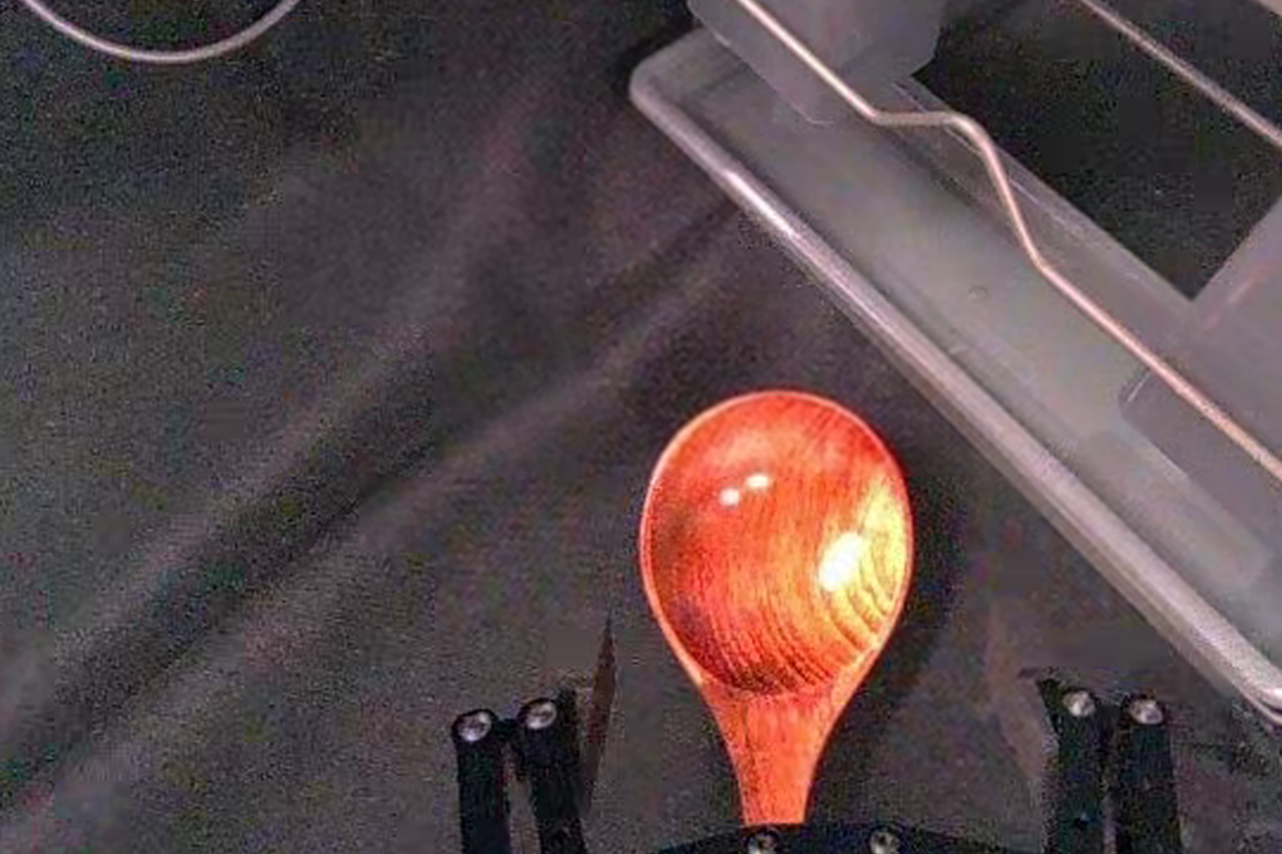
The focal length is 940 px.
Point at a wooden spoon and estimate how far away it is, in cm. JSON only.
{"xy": [777, 518], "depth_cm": 21.1}
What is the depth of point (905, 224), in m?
0.263
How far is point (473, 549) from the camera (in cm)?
23.0
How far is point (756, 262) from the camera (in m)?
0.267
